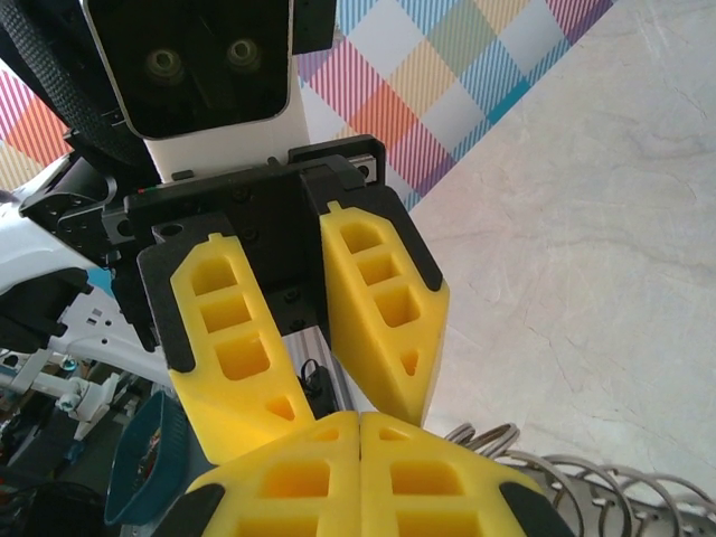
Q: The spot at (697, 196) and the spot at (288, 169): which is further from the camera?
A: the spot at (697, 196)
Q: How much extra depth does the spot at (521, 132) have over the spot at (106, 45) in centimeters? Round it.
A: 53 cm
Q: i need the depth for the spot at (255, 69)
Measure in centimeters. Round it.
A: 12 cm
